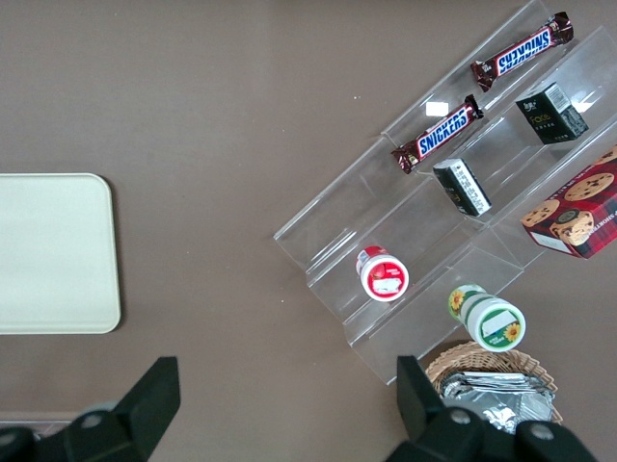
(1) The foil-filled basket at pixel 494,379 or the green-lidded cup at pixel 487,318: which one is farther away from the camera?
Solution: the foil-filled basket
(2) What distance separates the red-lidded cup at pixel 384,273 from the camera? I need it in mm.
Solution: about 406 millimeters
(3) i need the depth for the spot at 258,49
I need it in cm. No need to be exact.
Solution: about 57 centimeters
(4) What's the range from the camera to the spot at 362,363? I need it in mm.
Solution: about 641 millimeters
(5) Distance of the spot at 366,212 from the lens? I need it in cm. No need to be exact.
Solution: about 60 centimeters
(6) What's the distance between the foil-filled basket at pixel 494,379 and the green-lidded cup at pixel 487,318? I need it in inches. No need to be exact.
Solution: about 10 inches
